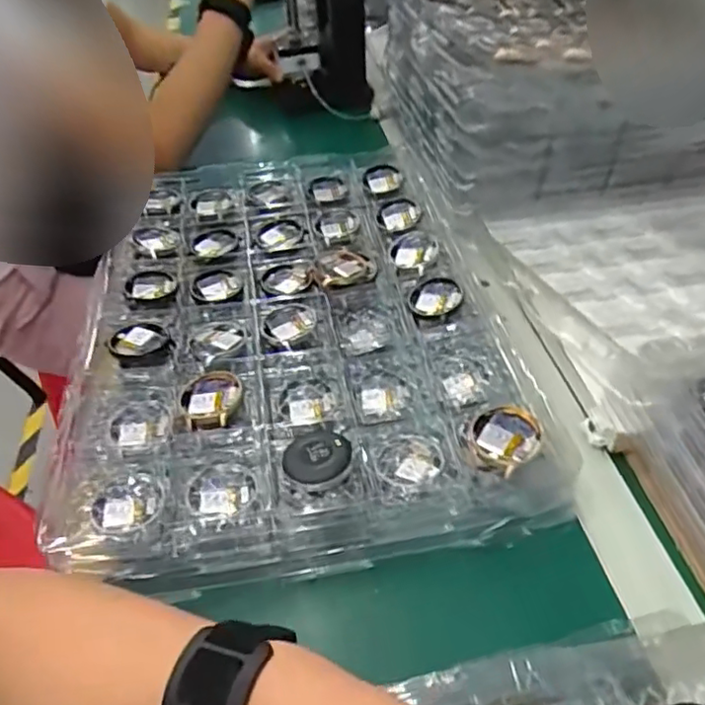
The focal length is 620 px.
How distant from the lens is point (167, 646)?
10.08 inches

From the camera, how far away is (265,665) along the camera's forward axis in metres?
0.219

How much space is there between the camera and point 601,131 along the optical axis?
1.760 ft

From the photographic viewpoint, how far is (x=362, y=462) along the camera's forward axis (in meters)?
0.371

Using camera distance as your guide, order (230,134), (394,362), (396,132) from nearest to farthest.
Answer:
(394,362) → (396,132) → (230,134)

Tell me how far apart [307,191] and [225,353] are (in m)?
0.238

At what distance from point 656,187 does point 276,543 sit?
0.510 m

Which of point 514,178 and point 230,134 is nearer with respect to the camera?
point 514,178

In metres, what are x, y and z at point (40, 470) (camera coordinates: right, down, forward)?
(-0.692, 0.262, 1.371)

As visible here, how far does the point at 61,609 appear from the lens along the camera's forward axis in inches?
10.52

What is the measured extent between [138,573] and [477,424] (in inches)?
8.30

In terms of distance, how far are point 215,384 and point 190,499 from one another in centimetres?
8.8

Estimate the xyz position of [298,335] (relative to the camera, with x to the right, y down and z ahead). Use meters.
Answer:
(-0.041, -0.013, 0.466)

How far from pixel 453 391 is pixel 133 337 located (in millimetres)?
243

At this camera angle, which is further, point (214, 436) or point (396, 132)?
point (396, 132)

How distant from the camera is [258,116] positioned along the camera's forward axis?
88.2cm

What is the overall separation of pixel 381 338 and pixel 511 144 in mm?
225

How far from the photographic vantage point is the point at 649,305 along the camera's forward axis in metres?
0.417

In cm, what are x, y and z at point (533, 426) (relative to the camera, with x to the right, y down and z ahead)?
(11.1, 4.5, 37.7)

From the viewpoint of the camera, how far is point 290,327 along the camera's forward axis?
47.4 cm

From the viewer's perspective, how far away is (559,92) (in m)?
0.512

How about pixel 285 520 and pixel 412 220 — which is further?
pixel 412 220

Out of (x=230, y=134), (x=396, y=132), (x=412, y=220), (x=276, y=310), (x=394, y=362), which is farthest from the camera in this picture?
(x=230, y=134)
